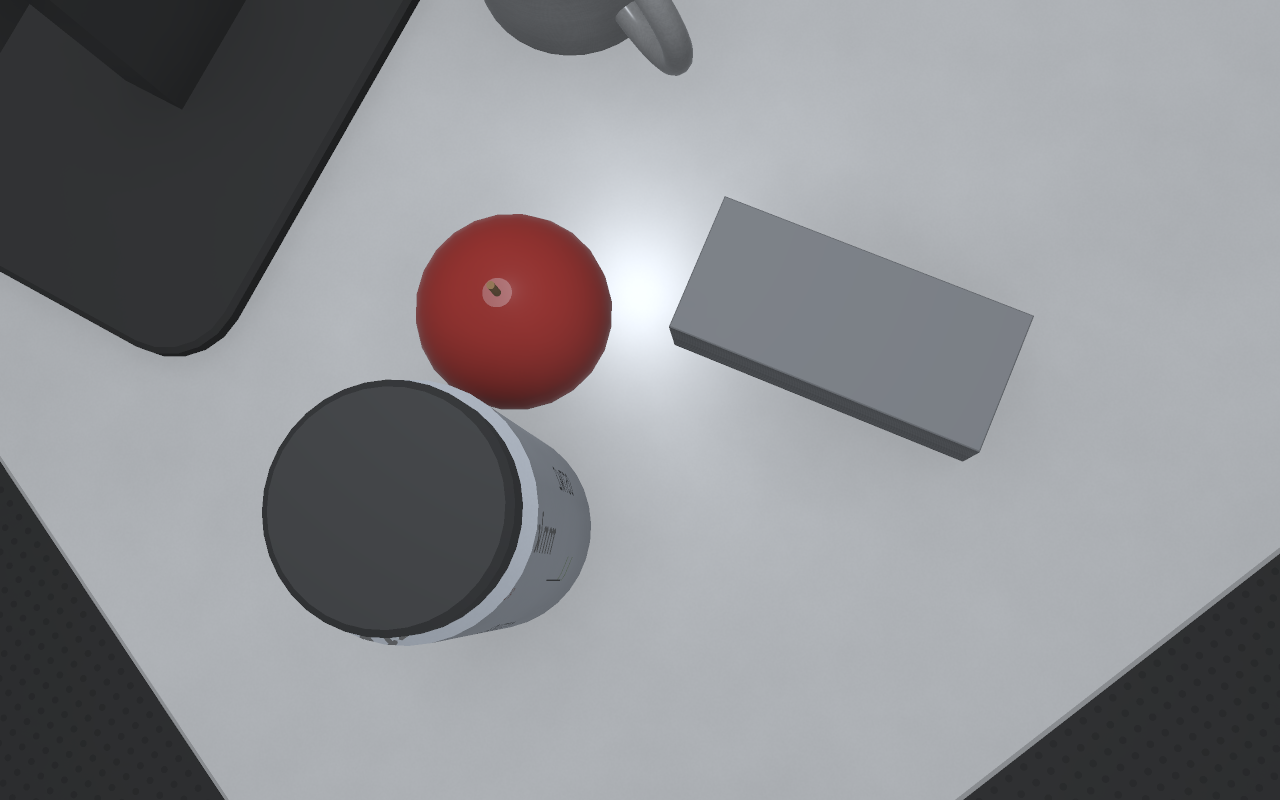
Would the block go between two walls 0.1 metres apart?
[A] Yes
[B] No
A
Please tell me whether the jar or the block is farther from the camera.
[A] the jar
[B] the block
B
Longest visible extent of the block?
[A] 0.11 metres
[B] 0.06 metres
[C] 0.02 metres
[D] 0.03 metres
A
